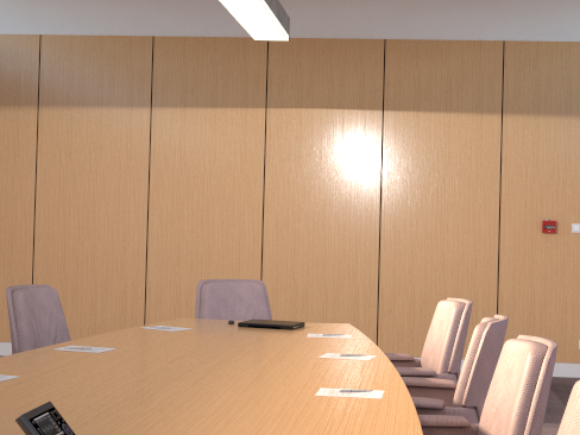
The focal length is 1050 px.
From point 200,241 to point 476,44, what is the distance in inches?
123

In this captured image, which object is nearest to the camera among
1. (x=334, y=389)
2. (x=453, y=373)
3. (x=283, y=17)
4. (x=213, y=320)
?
(x=334, y=389)

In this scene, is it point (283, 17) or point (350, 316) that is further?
point (350, 316)

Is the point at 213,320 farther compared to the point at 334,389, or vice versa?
the point at 213,320

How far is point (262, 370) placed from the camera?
4.24 m

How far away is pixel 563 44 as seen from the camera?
9451mm

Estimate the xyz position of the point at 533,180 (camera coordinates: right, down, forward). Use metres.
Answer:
(2.21, -0.34, 9.48)

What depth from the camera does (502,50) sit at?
9522 millimetres

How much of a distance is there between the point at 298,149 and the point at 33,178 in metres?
2.53

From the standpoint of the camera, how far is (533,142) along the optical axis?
9.49 m

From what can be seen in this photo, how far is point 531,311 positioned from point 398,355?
13.0 ft

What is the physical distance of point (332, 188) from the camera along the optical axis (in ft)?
31.8

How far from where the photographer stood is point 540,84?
9.48 m

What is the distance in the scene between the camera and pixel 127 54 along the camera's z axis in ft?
32.6

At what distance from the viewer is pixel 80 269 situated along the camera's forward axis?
393 inches

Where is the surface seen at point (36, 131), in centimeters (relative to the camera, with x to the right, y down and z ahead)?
(-239, -81, 1005)

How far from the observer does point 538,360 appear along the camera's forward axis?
11.5ft

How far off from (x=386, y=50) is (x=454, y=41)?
63cm

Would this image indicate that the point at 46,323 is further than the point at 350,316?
No

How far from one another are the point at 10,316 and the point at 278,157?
4.47 meters

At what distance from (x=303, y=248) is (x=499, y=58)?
8.21 ft

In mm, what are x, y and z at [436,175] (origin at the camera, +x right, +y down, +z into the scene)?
(1344, -386, 9587)

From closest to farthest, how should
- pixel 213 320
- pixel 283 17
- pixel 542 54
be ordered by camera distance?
pixel 283 17, pixel 213 320, pixel 542 54
